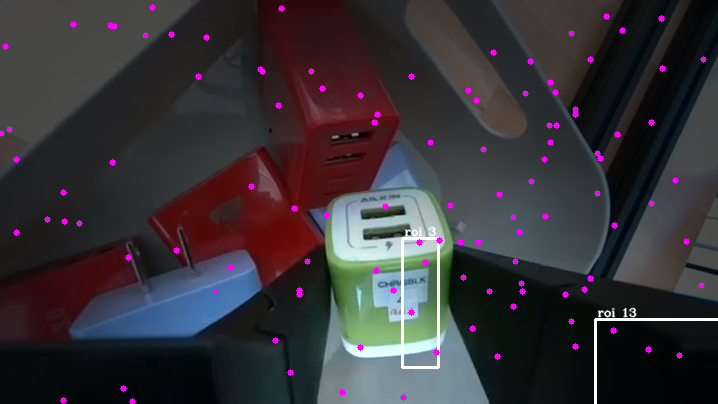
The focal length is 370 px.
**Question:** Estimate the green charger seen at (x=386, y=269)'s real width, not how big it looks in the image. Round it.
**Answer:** about 3 cm

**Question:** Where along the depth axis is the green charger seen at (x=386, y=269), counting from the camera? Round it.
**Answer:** about 9 cm

